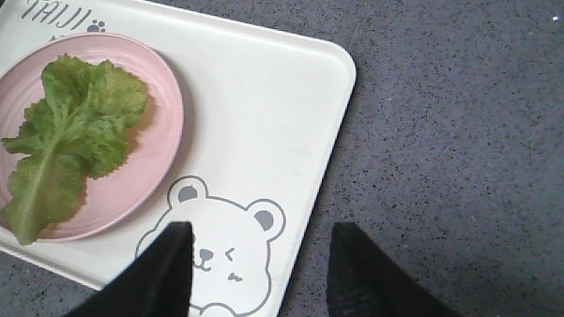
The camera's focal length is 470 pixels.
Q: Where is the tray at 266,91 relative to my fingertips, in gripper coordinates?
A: 0.6 centimetres right, 3.8 centimetres down, 30.8 centimetres forward
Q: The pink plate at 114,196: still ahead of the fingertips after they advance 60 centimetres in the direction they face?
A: Nope
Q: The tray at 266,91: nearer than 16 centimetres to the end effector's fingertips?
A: Nope
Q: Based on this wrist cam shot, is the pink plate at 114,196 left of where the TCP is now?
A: Yep
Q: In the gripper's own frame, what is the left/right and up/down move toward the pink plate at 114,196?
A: 12.5 centimetres left, 11.8 centimetres down
